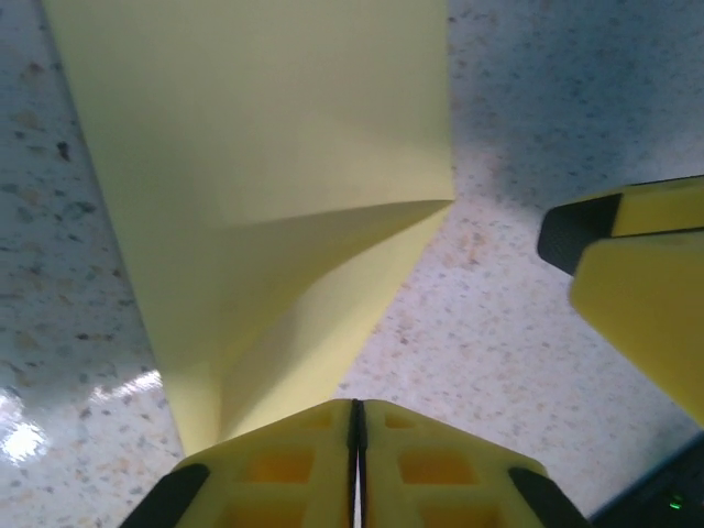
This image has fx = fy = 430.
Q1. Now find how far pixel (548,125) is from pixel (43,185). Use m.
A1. Close to 0.154 m.

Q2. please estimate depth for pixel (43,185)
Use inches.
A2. Close to 3.3 in.

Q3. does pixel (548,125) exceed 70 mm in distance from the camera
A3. yes

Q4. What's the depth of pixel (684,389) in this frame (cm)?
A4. About 8.2 cm from the camera.

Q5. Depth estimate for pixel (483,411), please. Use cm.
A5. Depth: 18.2 cm.

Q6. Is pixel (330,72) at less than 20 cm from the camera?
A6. yes

